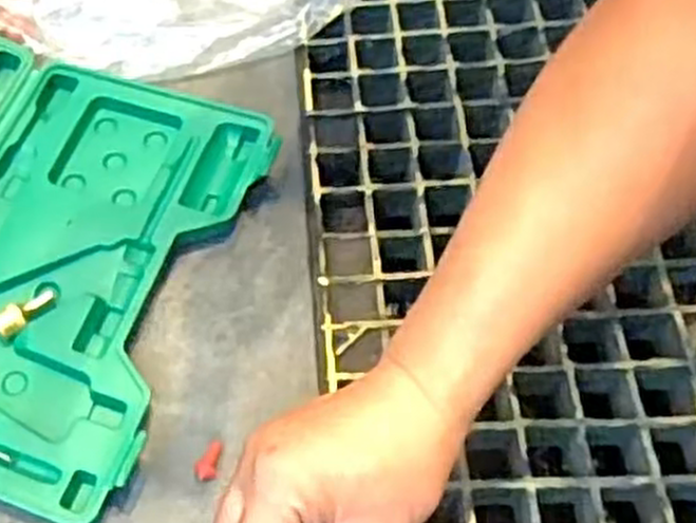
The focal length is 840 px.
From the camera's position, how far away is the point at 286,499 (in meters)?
0.33

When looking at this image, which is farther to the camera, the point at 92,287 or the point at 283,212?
the point at 283,212

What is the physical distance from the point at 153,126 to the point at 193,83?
2.47 inches

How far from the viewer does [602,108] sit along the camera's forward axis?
1.145 ft

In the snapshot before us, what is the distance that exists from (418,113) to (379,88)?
40 millimetres

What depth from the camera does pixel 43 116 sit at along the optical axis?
2.148 feet

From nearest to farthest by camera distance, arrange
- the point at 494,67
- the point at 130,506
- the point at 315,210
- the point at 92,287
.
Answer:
the point at 130,506
the point at 92,287
the point at 315,210
the point at 494,67

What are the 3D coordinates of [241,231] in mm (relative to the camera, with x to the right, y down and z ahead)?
(-80, -22, 625)

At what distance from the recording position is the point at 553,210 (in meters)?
0.35

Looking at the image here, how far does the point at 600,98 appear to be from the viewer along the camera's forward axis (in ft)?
1.16

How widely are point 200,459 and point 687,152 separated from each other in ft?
1.05

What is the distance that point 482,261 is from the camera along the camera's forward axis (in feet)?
1.19

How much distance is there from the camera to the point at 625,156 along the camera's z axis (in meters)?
0.34

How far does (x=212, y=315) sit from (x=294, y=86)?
230 millimetres

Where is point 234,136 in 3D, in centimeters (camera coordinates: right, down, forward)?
(-8.7, -9.5, 64.4)

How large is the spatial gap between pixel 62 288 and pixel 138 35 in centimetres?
23.8

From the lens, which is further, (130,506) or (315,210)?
(315,210)

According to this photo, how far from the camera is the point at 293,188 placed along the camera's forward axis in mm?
664

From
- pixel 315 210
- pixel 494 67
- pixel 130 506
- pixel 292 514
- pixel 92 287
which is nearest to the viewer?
pixel 292 514

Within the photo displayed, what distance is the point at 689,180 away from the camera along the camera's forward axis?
1.156 feet

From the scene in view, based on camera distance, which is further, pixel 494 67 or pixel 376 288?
pixel 494 67

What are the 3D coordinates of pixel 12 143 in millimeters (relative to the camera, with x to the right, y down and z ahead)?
(-258, -92, 624)

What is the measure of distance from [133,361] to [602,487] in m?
0.30
